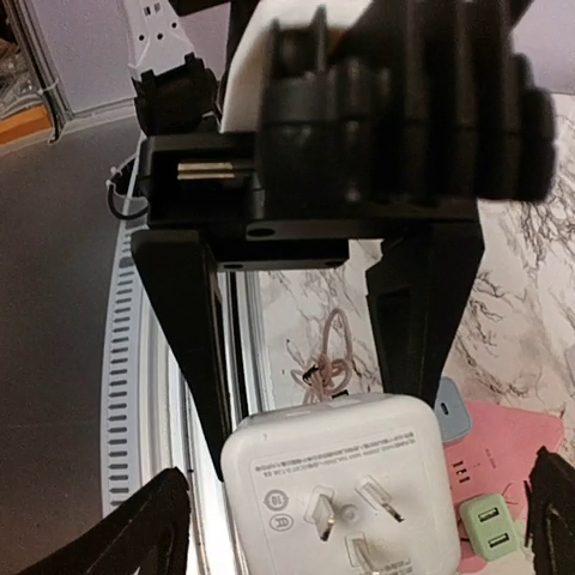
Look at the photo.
### Dragging a cursor across the photo from the left edge to the right edge, which would it pass first, the white charger located at 338,484 or the green charger located at 486,520?
the white charger

### Suppose a radar at the camera lens pinged once. Would the echo off the white charger located at 338,484 arrive after the echo off the green charger located at 486,520?
no

### A cursor meant for the green charger located at 486,520 was placed on the white charger located at 338,484 by mistake. Which direction, as seen in this photo, corrects it: right or left?
right

